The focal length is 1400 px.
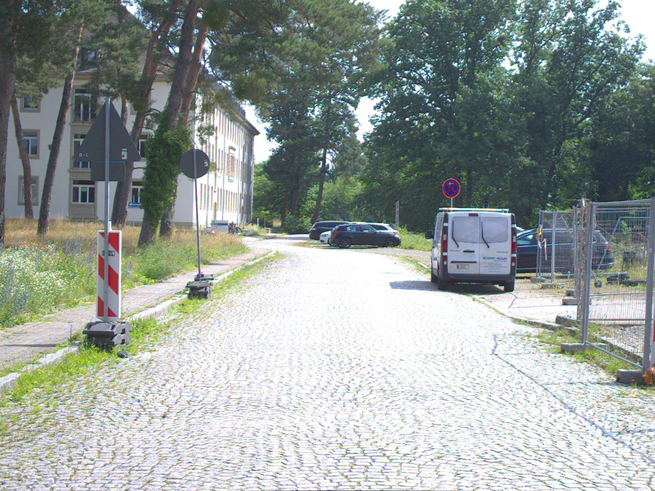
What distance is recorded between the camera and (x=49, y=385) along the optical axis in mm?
13092

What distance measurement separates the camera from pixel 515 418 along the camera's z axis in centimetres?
1119

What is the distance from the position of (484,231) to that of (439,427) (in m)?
23.1

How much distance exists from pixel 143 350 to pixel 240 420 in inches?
220

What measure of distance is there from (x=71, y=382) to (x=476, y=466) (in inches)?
218

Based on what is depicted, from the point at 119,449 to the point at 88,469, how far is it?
91cm

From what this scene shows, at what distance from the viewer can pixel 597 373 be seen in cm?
1544

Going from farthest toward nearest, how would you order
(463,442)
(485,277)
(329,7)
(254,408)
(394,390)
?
(329,7) > (485,277) > (394,390) > (254,408) > (463,442)

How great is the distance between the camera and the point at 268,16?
46.2 m

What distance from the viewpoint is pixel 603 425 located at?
11003mm

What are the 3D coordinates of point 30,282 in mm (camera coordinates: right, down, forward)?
(-4005, 490, 18935)

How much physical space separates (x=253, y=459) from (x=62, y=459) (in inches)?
48.2

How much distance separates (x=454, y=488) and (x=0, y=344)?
9053 mm

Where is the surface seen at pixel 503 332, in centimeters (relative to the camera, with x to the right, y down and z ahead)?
(260, 128, 2066)

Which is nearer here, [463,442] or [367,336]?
[463,442]

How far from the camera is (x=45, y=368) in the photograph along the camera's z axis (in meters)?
13.7

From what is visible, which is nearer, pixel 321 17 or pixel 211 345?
pixel 211 345

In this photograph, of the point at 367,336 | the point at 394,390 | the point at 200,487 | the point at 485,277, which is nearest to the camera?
the point at 200,487

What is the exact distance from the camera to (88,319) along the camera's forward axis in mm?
19749

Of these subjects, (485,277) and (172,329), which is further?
(485,277)

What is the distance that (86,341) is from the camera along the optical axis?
54.0 ft

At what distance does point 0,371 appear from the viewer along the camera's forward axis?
13.4 m

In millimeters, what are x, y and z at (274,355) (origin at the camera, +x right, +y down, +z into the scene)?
(-607, 1251, 16036)
